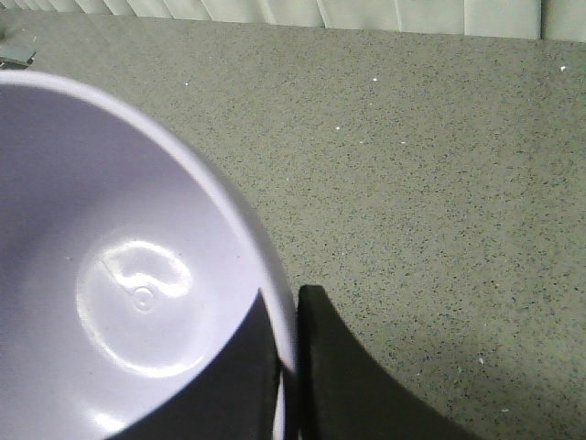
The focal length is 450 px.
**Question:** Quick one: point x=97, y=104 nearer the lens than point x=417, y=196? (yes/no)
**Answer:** Yes.

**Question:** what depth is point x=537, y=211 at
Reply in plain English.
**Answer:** The scene depth at point x=537, y=211 is 44.0 cm.

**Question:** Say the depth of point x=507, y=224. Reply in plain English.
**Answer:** From where the picture was taken, point x=507, y=224 is about 44.3 cm away.

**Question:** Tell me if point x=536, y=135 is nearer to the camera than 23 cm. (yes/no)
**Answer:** No.

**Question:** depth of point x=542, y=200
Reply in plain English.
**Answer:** In camera coordinates, point x=542, y=200 has a depth of 44.5 cm.

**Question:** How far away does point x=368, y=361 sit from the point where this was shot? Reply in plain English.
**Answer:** The image puts point x=368, y=361 at a depth of 8.2 cm.

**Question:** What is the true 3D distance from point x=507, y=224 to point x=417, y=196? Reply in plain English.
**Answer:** Between point x=507, y=224 and point x=417, y=196, the distance is 9.4 cm.

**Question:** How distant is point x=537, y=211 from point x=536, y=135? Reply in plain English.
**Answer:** The direct distance between point x=536, y=135 and point x=537, y=211 works out to 9.9 cm.

